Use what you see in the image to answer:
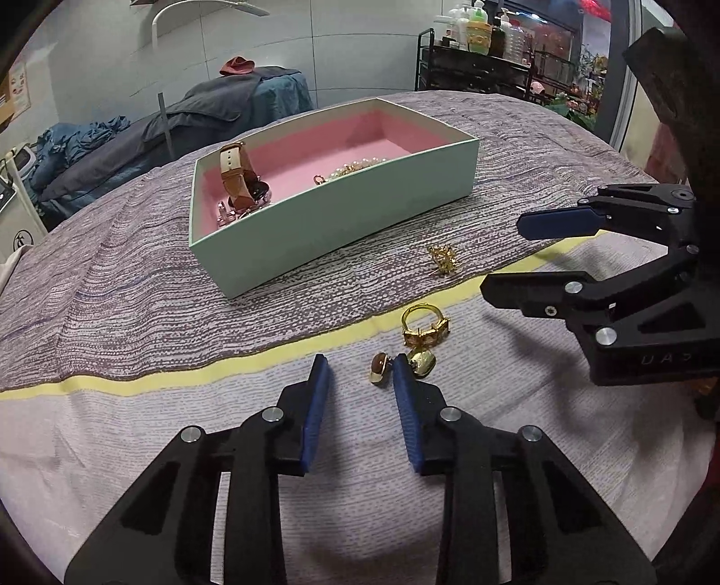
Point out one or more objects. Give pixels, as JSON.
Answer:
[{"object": "ring", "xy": [425, 326]}]

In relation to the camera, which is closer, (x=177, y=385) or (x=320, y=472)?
(x=320, y=472)

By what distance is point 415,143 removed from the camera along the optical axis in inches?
9.14

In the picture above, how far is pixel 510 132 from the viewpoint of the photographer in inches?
11.05

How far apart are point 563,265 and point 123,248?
381mm

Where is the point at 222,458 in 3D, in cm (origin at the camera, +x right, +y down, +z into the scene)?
(-4.0, 4.9, 6.3)

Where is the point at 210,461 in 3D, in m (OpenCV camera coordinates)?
(-0.044, 0.050, 0.061)

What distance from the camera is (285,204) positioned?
13.7 cm

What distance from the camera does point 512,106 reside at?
36.7 centimetres

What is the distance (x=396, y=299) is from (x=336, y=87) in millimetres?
1389

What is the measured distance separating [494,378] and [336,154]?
0.833 ft

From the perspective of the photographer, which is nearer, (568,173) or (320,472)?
(320,472)

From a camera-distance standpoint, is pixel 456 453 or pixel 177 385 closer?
pixel 456 453

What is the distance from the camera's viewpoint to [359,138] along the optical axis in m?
0.273

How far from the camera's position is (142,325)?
0.146 m

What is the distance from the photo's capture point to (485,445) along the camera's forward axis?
0.062 meters

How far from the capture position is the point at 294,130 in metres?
0.236

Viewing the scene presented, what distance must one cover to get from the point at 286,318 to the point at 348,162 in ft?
0.580
